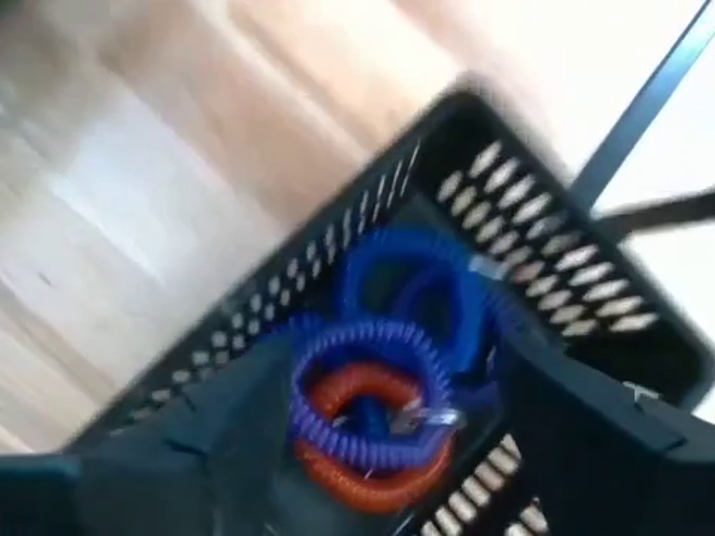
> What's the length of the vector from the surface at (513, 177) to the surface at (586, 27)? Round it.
0.10 meters
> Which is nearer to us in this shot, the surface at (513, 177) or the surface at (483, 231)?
the surface at (513, 177)
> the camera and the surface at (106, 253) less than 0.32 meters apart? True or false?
true
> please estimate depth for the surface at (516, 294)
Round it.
0.18 meters
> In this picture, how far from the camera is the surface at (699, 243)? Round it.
0.20 meters
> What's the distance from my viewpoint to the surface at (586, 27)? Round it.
0.20 meters
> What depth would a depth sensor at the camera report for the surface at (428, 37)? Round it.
0.19 meters
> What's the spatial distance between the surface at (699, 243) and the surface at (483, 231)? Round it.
0.10 meters
